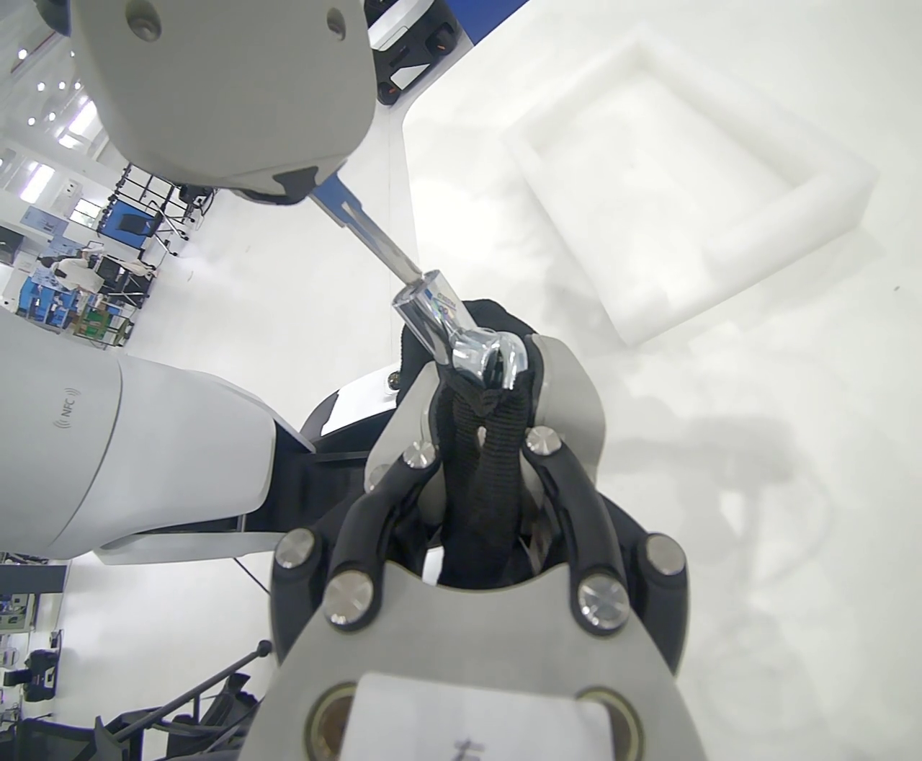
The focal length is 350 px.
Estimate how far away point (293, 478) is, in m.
0.751
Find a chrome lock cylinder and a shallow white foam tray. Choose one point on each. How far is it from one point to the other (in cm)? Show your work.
Chrome lock cylinder: pixel (433, 310), depth ≈ 9.9 cm
Shallow white foam tray: pixel (691, 188), depth ≈ 25.6 cm
Offset across the image ≈ 21.7 cm
Depth offset = 25.6 − 9.9 = 15.7 cm
Straight-line distance = √(offset across the image² + depth offset²) = √(21.7² + 15.7²) = 26.8 cm
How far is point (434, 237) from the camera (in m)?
0.422
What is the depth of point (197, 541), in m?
0.399
